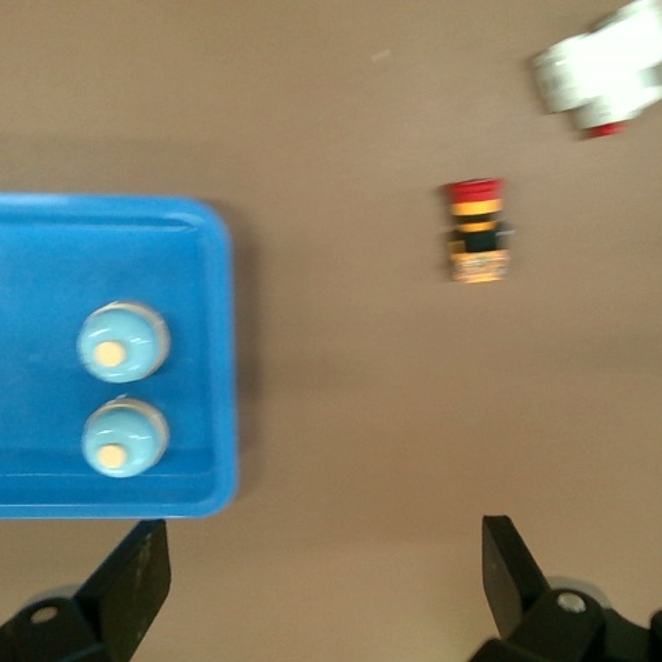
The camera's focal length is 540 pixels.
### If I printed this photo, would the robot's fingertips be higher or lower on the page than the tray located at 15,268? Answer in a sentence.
In the photo, the robot's fingertips appear lower than the tray located at 15,268.

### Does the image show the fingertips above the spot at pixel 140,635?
Yes.

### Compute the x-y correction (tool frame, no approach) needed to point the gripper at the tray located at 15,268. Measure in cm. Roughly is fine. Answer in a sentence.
Lining up the fingers on the tray located at 15,268 means moving them 26 centimetres left and 8 centimetres up.

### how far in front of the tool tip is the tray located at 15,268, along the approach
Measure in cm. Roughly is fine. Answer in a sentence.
Along the gripper's pointing direction, the tray located at 15,268 lies ahead of the fingertips by 27 centimetres.

